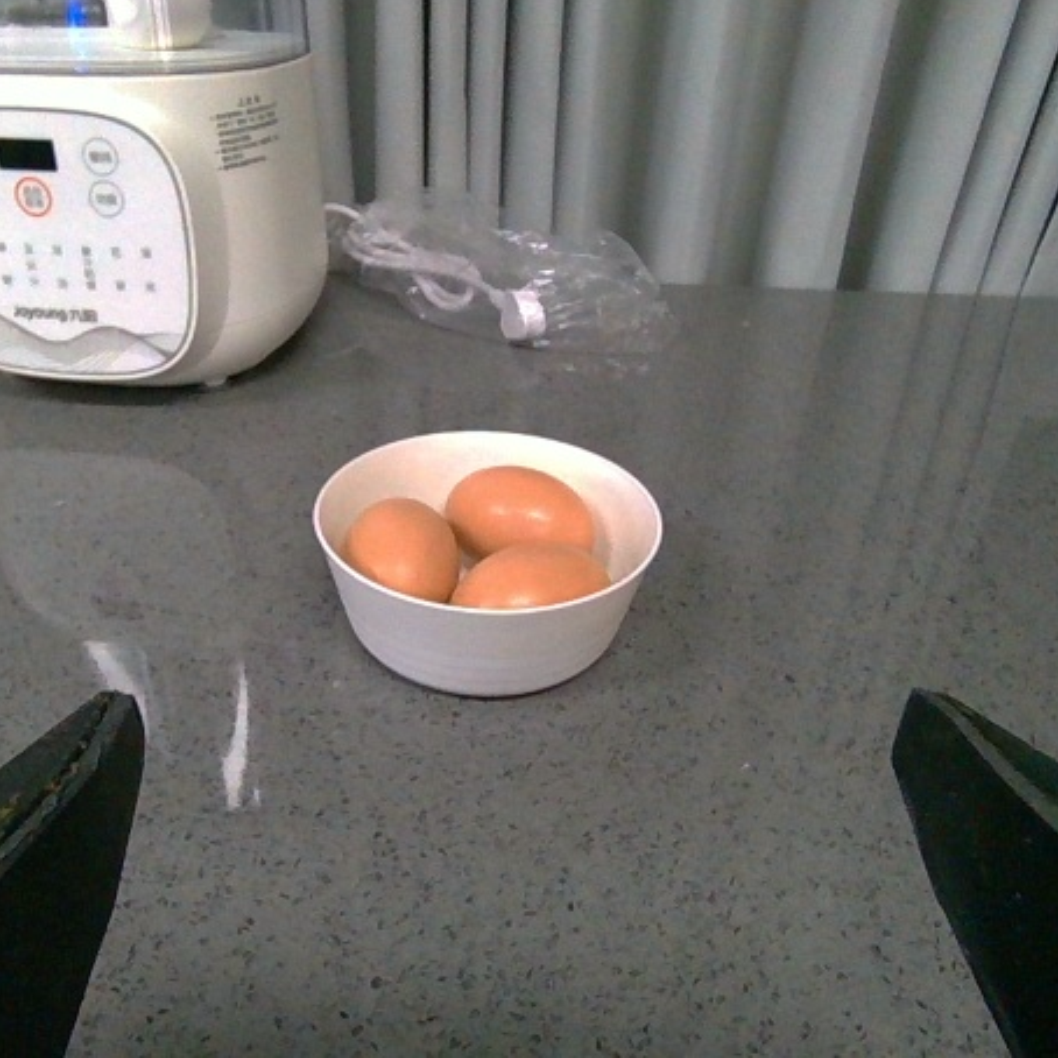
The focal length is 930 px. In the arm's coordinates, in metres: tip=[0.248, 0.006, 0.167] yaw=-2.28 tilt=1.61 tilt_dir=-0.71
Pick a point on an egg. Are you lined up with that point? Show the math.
Egg: pixel (520, 509)
Spot straight below the gripper: below the picture
Gap right in the picture ≈ 0.023 m
Gap up in the picture ≈ 0.225 m
Picture right, in the arm's axes = (cos(yaw), sin(yaw)) = (cos(-2.28), sin(-2.28)) = (-0.651, -0.759)
Picture up, in the arm's axes = (-sin(yaw), cos(yaw)) = (0.759, -0.651)
Move = gap right × picture right + gap up × picture up = 0.023 × (-0.651, -0.759) + 0.225 × (0.759, -0.651) = (0.156, -0.164) m
New position = tip + move = (0.248, 0.006) + (0.156, -0.164) = (0.404, -0.158) m
Distance to move = √(0.156² + (-0.164)²) = 0.226 m
Lined up (within 0.02 m)? 0.226 ≥ 0.02, so no
